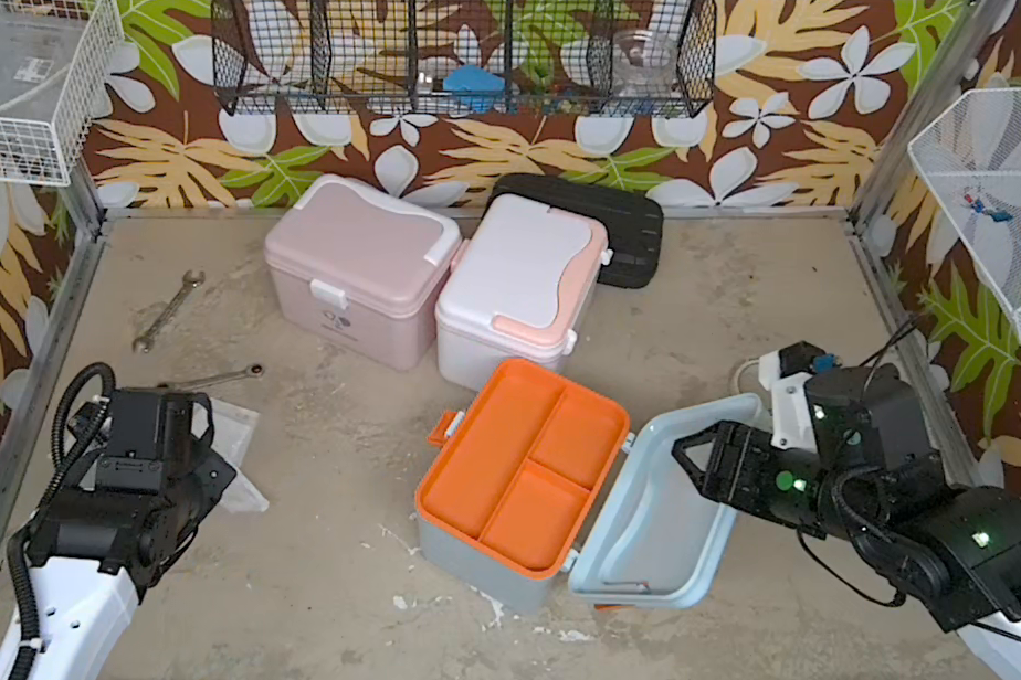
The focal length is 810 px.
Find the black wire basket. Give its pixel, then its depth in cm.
(625, 23), 98.9 cm
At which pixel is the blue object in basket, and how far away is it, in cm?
(477, 88), 96.0 cm
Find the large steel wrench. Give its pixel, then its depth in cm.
(141, 343), 108.5 cm
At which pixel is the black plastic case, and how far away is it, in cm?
(632, 222), 115.2 cm
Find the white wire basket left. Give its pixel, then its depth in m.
(3, 76), 0.871 m
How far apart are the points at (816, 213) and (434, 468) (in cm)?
80.0
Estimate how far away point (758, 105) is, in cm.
112.6
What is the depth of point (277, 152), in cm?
119.3
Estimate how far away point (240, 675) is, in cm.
82.6
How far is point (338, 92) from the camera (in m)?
1.108
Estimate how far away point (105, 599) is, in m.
0.508
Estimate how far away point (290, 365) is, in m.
1.061
